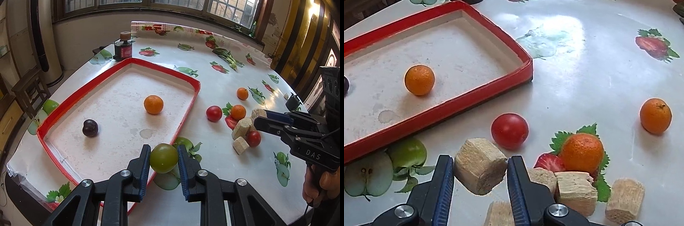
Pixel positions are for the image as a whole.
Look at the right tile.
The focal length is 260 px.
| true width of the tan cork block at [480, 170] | 2.7 cm |
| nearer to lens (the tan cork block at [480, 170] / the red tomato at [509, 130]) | the tan cork block |
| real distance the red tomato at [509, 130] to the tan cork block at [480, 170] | 10.5 cm |
